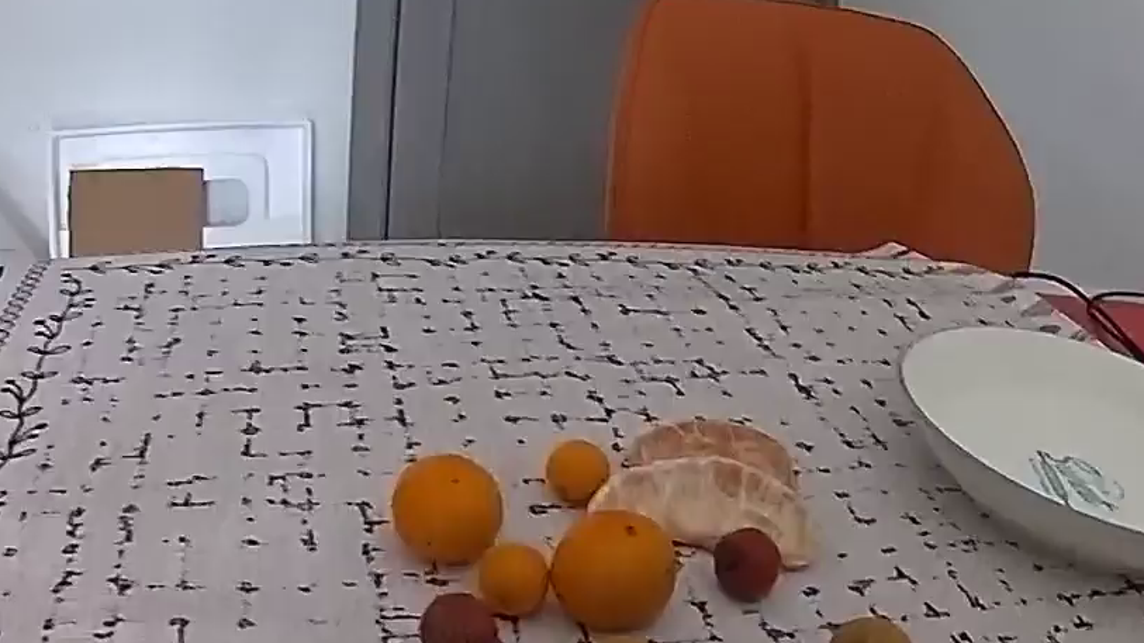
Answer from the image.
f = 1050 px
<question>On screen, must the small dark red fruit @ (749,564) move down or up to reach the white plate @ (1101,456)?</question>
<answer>Up</answer>
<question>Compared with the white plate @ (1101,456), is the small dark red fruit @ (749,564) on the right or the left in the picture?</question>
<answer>Left</answer>
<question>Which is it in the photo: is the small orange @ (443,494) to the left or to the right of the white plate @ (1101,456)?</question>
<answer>Left</answer>
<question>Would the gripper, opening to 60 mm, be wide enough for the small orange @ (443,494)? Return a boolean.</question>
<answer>True</answer>
